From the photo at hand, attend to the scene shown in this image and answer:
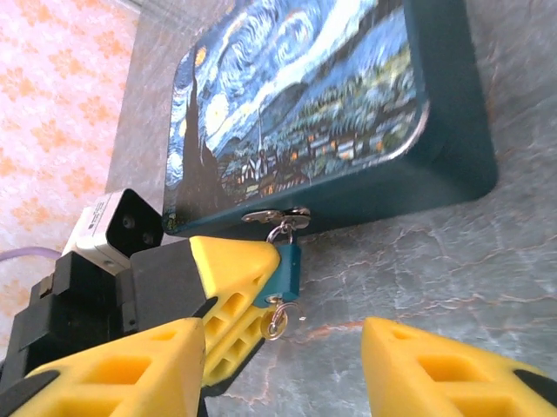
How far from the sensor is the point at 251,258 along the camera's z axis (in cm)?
15.2

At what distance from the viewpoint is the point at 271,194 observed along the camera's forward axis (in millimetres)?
140

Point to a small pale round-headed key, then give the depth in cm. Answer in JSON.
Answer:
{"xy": [278, 324], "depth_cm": 16.5}

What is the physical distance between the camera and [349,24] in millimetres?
124

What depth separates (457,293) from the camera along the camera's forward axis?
0.150 meters

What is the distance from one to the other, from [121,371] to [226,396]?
8.30 inches

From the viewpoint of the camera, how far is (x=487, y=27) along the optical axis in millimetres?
161

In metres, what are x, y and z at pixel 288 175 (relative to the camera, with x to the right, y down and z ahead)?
(0.003, -0.012, 0.134)

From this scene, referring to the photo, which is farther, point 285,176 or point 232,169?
point 232,169

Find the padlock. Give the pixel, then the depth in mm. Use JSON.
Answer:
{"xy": [287, 264], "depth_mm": 156}

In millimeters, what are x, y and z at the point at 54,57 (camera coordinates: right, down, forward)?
(-415, -270, 614)

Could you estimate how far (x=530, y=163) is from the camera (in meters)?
0.138

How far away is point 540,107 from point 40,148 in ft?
2.314

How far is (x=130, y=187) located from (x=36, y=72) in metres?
0.308

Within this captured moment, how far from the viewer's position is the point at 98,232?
19.2cm

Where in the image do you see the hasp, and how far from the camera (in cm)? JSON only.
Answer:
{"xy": [278, 215], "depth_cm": 15.2}

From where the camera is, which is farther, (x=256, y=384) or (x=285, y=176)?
(x=256, y=384)

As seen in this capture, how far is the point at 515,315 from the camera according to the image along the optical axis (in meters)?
0.133

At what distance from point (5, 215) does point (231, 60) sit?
58.2 centimetres
